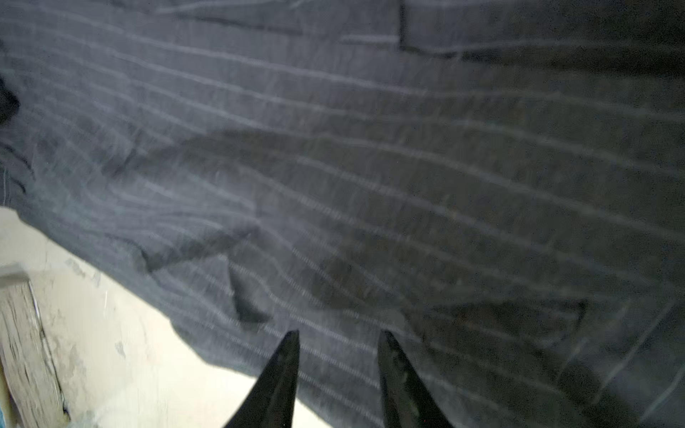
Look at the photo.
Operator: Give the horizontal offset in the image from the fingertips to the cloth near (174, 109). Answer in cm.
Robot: Roughly 8.2 cm to the left for the cloth near (174, 109).
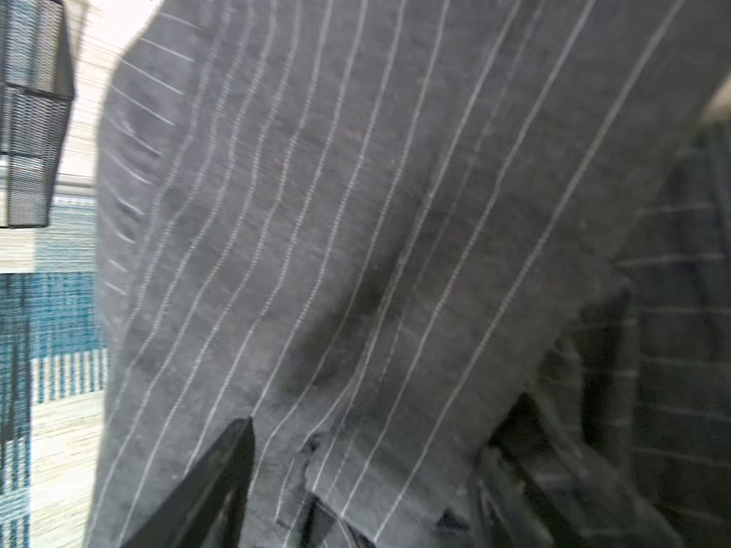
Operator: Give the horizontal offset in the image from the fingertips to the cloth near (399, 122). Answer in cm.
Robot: Roughly 1.3 cm to the right for the cloth near (399, 122).
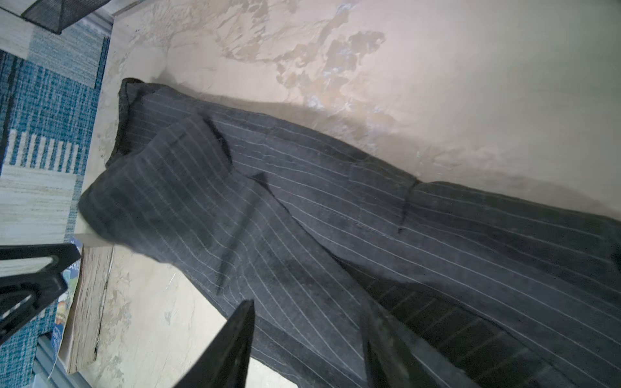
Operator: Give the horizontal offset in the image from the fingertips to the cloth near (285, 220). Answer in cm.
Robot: Roughly 2.0 cm to the left for the cloth near (285, 220).
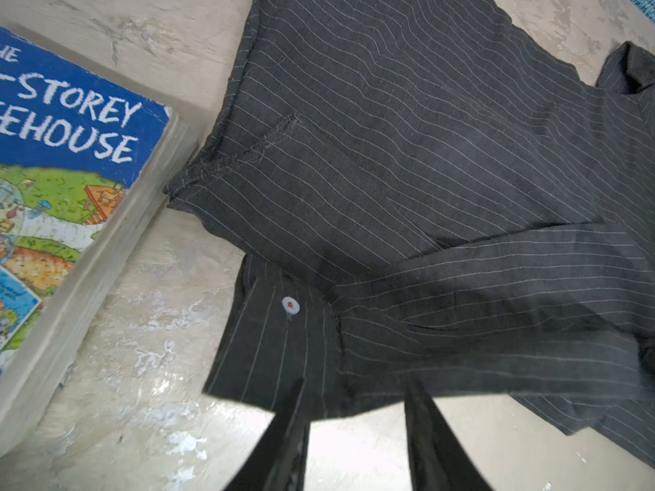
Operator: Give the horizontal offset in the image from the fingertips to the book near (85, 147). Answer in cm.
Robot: Roughly 15.7 cm to the left for the book near (85, 147).
